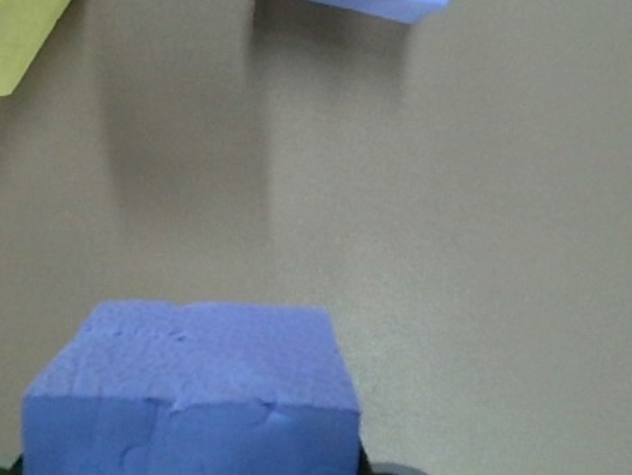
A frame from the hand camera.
<question>In this picture, how far from the camera is pixel x=316, y=261? A rough figure will do.</question>
<answer>11 inches.</answer>
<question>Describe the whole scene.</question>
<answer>A blue block with a creased, worn surface sits at the lower left, with dark bits of what look like gripper fingers beside it. Behind it is a plain grey-brown surface with soft shadows. Parts of a yellow-green object and another blue object show at the top edge.</answer>
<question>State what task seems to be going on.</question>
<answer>A gripper seems to be picking up or placing a blue block.</answer>
<question>When you look at this photo, can you tell me which of the two, the purple block seen at x=180, y=396 or pixel x=377, y=369, is positioned farther away from the camera that took it?</question>
<answer>Pixel x=377, y=369.</answer>
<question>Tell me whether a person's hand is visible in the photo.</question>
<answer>No, none is visible.</answer>
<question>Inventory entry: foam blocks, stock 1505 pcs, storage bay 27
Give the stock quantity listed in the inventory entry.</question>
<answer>1505 pcs</answer>
